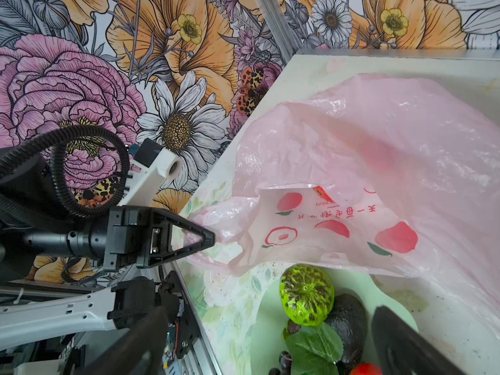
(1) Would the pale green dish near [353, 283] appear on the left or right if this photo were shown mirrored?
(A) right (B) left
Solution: B
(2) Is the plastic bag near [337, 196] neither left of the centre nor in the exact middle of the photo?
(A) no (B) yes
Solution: B
